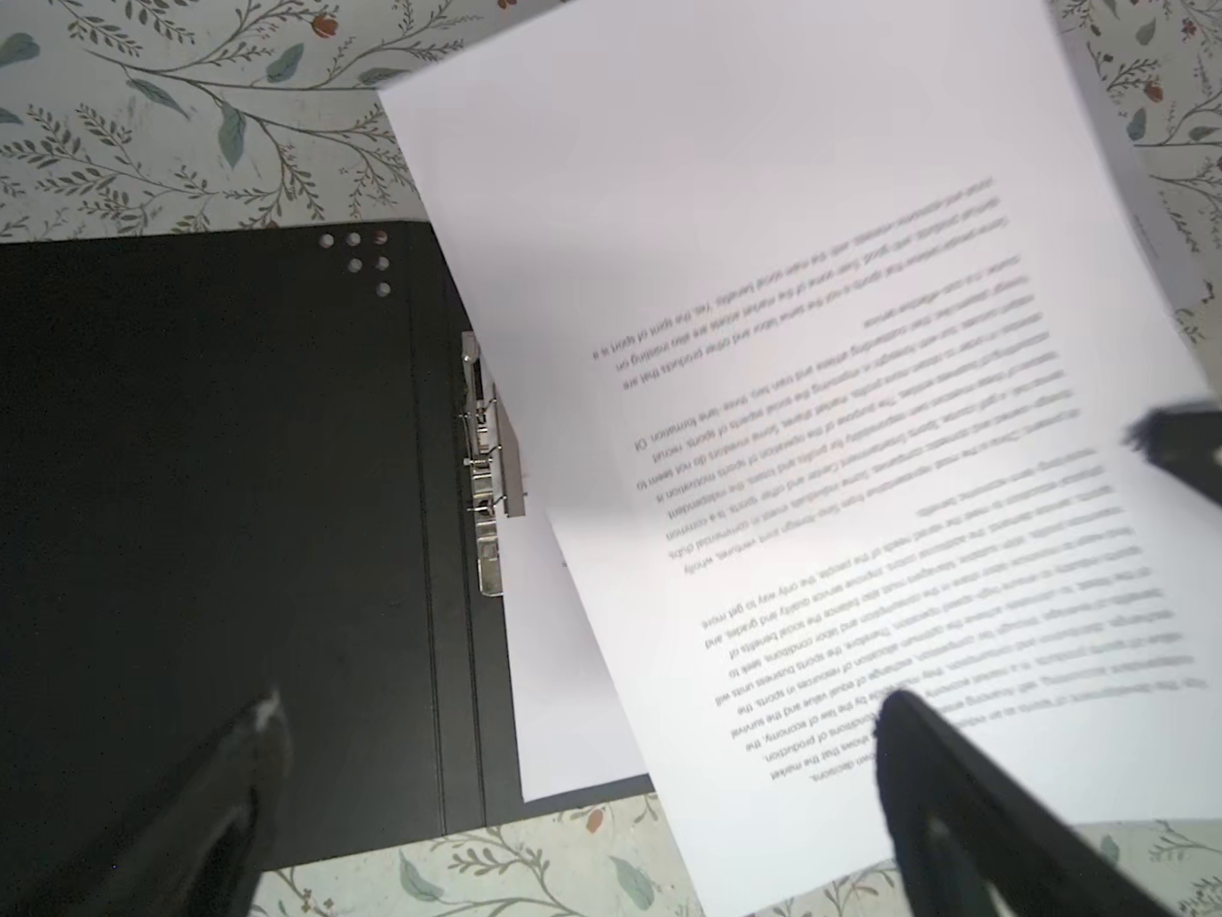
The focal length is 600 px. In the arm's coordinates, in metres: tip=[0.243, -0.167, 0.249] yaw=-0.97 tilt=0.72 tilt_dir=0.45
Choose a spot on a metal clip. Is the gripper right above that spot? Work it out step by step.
Metal clip: pixel (488, 481)
Spot straight below the gripper: (515, 600)
Error right in the image ≈ -0.015 m
Error up in the image ≈ 0.059 m
Image right, in the arm's axes = (cos(yaw), sin(yaw)) = (cos(-0.97), sin(-0.97)) = (0.565, -0.825)
Image up, in the arm's axes = (-sin(yaw), cos(yaw)) = (0.825, 0.565)
Move = error right × image right + error up × image up = -0.015 × (0.565, -0.825) + 0.059 × (0.825, 0.565) = (0.040, 0.046) m
Target = tip + move = (0.243, -0.167) + (0.040, 0.046) = (0.283, -0.121) m
Distance to move = √(0.040² + 0.046²) = 0.061 m
Lined up (within 0.02 m)? 0.061 ≥ 0.02, so no
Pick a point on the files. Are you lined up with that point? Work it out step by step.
Files: pixel (835, 316)
Spot straight below the gripper: (515, 600)
Error right in the image ≈ 0.099 m
Error up in the image ≈ 0.096 m
Image right, in the arm's axes = (cos(yaw), sin(yaw)) = (cos(-0.97), sin(-0.97)) = (0.565, -0.825)
Image up, in the arm's axes = (-sin(yaw), cos(yaw)) = (0.825, 0.565)
Move = error right × image right + error up × image up = 0.099 × (0.565, -0.825) + 0.096 × (0.825, 0.565) = (0.135, -0.027) m
Target = tip + move = (0.243, -0.167) + (0.135, -0.027) = (0.378, -0.194) m
Distance to move = √(0.135² + (-0.027)²) = 0.138 m
Lined up (within 0.02 m)? 0.138 ≥ 0.02, so no
